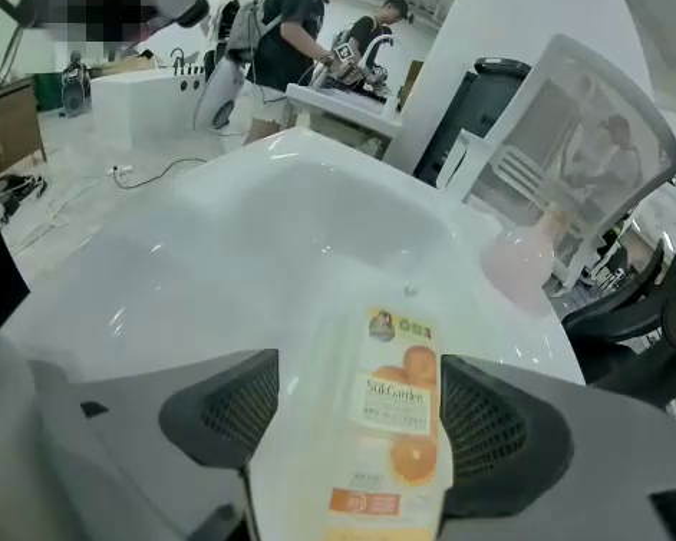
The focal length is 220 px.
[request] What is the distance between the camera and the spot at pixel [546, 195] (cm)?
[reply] 40.3 cm
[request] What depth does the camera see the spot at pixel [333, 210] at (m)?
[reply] 0.283 m
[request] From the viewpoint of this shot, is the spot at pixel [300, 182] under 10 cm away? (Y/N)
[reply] N
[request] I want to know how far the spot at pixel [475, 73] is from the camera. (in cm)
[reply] 84.6 cm
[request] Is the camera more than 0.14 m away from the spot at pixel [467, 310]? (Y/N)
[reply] Y
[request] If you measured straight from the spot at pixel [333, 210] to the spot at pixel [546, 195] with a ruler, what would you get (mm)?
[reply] 571 mm
